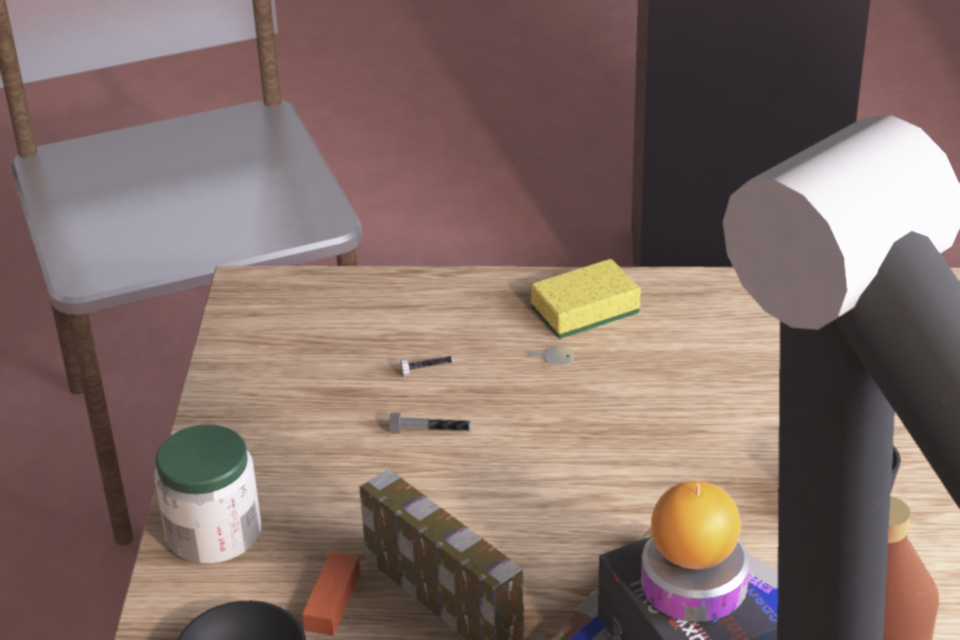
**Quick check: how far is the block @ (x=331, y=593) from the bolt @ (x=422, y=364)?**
~0.34 meters

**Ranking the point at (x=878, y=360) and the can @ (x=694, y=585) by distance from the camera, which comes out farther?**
the can @ (x=694, y=585)

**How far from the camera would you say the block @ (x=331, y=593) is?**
~1.57 meters

